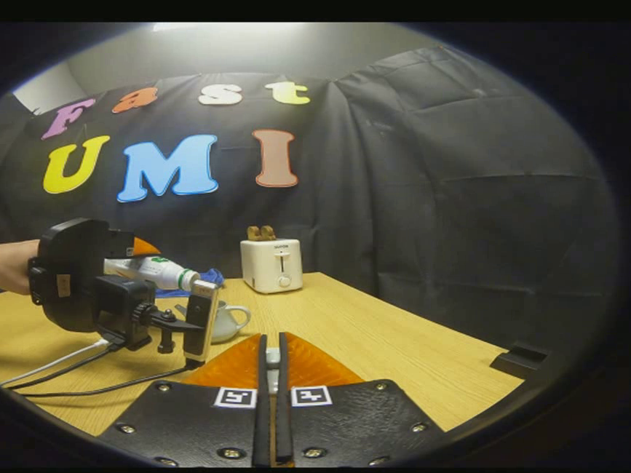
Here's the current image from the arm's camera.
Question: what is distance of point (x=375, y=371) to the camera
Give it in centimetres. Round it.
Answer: approximately 22 centimetres

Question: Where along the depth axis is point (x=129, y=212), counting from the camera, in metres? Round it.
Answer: approximately 0.61 metres

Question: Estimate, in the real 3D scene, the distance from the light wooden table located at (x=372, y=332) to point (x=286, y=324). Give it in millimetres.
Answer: approximately 145 millimetres

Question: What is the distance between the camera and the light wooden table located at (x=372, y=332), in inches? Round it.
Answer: approximately 13 inches

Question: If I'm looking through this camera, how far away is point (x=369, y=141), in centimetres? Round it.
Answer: approximately 83 centimetres

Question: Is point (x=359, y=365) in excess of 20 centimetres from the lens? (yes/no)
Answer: yes

